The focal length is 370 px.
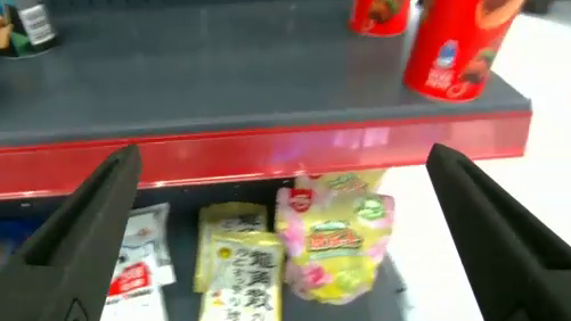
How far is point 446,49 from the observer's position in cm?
31.4

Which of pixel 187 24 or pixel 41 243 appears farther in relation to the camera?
pixel 187 24

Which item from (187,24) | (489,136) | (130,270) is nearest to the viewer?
(489,136)

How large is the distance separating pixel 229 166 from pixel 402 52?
23.7 centimetres

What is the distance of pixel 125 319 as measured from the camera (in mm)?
595

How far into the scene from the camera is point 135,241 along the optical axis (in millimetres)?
655

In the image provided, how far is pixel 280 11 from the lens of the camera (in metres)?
0.51

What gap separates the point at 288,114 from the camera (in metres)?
0.31

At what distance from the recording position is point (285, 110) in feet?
1.02

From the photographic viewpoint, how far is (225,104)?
0.32m

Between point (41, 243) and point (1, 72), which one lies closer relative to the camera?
point (41, 243)

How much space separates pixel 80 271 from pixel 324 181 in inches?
20.27

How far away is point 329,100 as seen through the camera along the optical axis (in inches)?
12.83

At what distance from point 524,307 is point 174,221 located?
0.75 meters

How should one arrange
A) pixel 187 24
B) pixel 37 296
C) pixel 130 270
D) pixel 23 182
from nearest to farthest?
1. pixel 37 296
2. pixel 23 182
3. pixel 187 24
4. pixel 130 270

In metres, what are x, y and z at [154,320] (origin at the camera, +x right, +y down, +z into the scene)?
(-0.221, 0.270, 0.606)

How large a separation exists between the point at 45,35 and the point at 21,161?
180mm

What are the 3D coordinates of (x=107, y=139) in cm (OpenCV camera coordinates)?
(-13.9, -1.7, 28.0)

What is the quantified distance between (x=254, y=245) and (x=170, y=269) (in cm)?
16.3

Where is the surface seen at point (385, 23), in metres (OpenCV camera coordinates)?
(0.115, -0.159, 0.445)

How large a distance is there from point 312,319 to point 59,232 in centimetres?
65.6

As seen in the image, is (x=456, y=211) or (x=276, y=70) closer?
(x=456, y=211)

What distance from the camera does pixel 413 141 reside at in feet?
1.08
